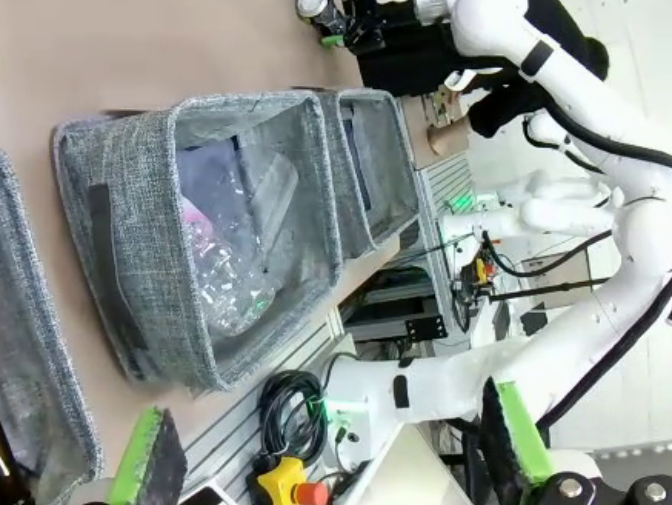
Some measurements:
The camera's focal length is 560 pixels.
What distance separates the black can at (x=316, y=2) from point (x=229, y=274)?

Approximately 49.8 centimeters.

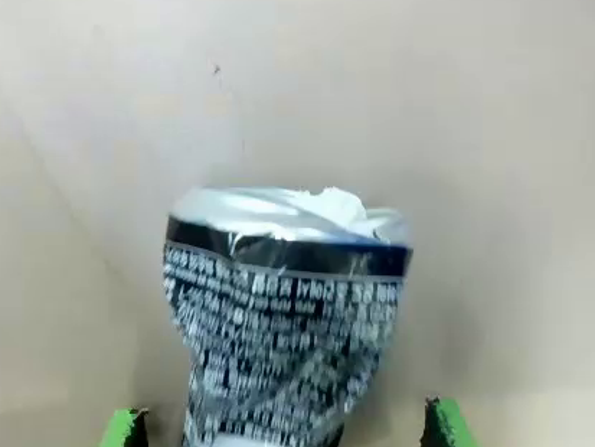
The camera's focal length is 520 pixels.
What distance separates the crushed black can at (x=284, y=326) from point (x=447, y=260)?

Approximately 7.6 centimeters.

